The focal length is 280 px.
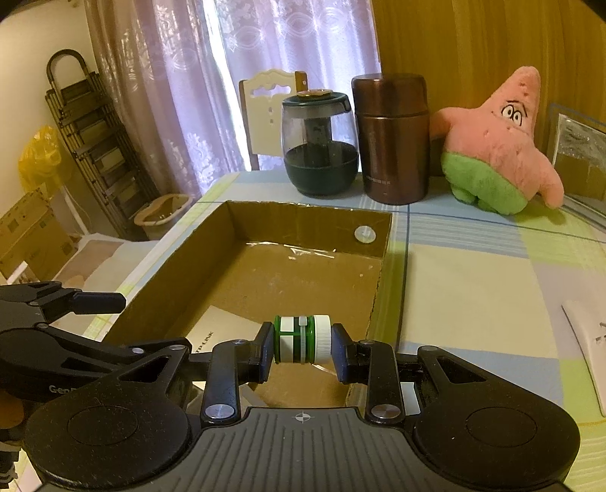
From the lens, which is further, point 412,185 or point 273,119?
point 273,119

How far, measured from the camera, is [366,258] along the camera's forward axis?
1.075 feet

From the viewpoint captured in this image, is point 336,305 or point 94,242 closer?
point 336,305

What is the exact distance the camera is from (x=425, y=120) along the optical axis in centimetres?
33.8

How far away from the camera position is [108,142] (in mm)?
1561

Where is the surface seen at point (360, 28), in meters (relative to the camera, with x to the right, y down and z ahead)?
(0.249, -1.001, 0.887)

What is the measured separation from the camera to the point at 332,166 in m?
0.419

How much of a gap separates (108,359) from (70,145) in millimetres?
1969

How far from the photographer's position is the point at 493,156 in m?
0.289

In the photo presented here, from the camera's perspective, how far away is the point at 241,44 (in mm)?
1061

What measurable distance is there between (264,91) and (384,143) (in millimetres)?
904

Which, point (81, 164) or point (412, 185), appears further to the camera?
point (81, 164)

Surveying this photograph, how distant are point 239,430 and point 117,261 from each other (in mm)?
1099

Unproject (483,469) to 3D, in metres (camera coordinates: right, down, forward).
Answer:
(0.034, 0.039, 0.034)

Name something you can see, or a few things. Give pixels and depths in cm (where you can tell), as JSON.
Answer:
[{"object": "small green-and-white bottle", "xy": [300, 339], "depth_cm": 13.1}, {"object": "small basin", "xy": [163, 210], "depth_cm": 175.1}, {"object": "lilac lace curtains", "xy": [235, 76]}, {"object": "dark folding rack", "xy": [94, 151], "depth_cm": 145.6}, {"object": "yellow bag", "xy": [39, 159]}, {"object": "table", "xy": [473, 287], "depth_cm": 26.8}]

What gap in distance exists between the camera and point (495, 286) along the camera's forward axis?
26.1 cm

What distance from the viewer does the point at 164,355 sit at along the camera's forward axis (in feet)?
0.265

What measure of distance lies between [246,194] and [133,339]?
1.113ft
